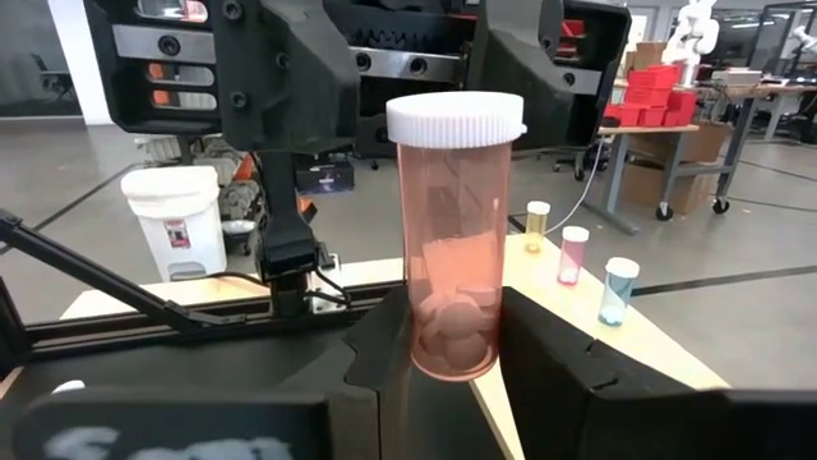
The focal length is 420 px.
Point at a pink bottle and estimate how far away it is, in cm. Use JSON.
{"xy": [575, 234], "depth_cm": 44.7}
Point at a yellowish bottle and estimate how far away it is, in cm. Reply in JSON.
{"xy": [538, 206], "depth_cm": 52.8}
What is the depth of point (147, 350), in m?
0.567
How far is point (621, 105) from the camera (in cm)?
269.7
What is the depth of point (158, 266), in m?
2.259
